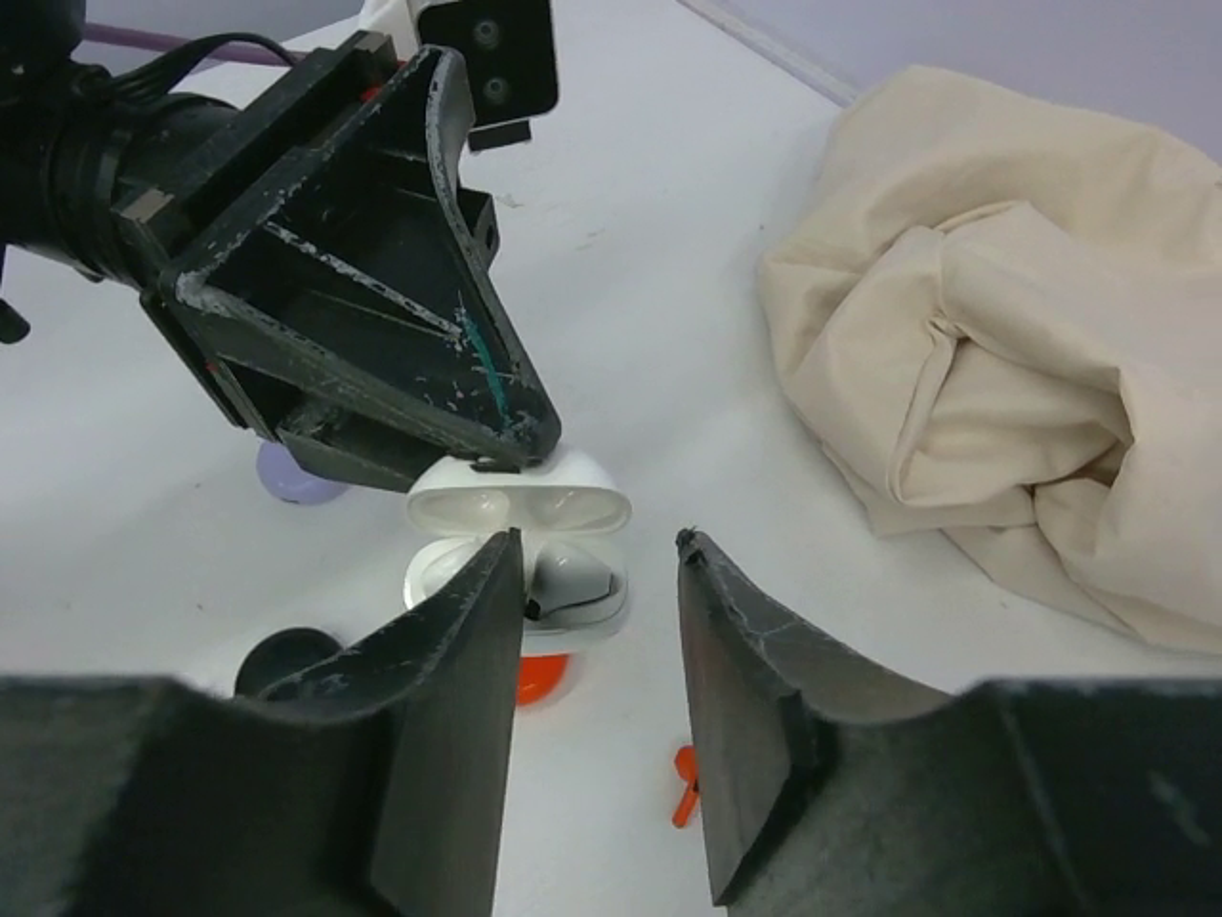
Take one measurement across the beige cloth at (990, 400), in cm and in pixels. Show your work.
Real size ~ 26.2 cm
Endpoints: (990, 85), (990, 574)
Size in pixels = 574 - 85 = 489 px
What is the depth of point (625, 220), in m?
0.50
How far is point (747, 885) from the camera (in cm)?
8.3
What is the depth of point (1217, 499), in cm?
27.6
